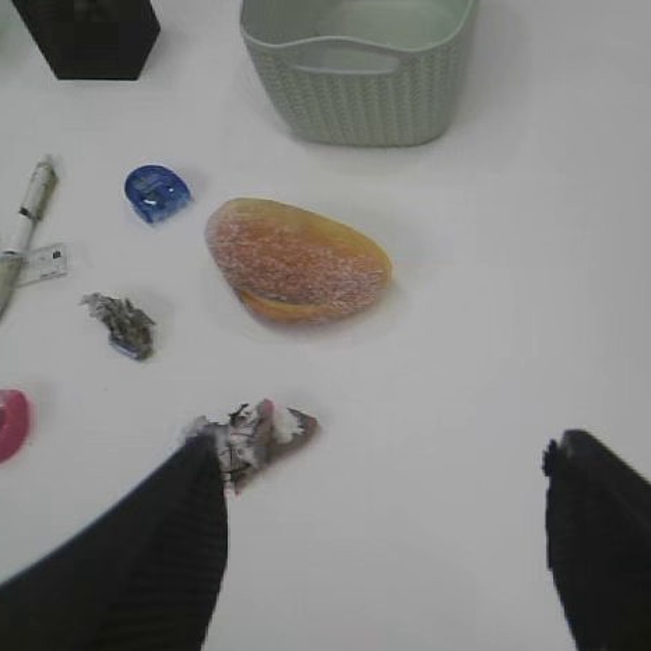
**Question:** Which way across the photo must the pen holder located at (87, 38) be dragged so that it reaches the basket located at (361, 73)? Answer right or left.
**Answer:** right

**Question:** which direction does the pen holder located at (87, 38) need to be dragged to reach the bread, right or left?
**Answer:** right

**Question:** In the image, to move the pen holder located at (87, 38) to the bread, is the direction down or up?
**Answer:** down

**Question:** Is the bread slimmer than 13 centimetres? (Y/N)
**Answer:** Y

